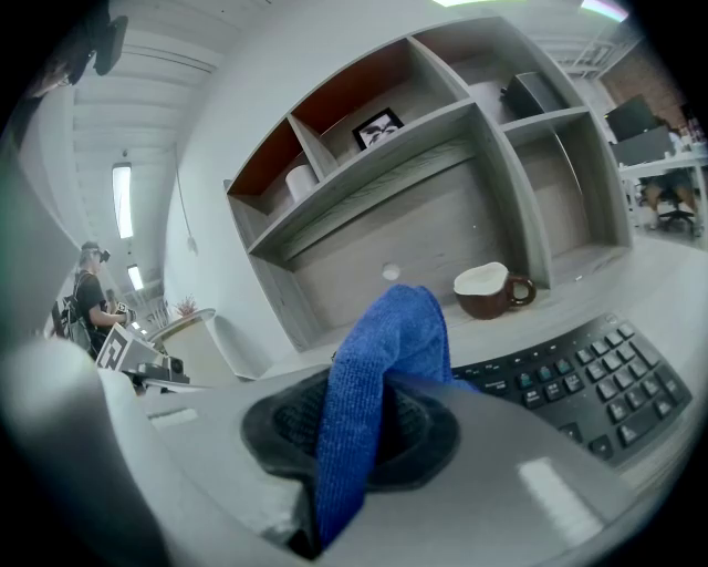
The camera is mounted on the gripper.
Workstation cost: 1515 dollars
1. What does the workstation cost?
1515 dollars
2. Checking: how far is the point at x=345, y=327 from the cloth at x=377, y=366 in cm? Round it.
Approx. 44 centimetres
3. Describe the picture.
A gripper holds a blue cloth over a desk with a black keyboard, a brown mug and a grey shelf unit, with people in the office behind.
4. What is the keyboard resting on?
The keyboard is resting on the desk.
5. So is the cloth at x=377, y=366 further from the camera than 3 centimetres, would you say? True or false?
True
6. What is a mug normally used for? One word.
Drinking
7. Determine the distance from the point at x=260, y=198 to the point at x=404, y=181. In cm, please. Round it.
Approx. 48 centimetres
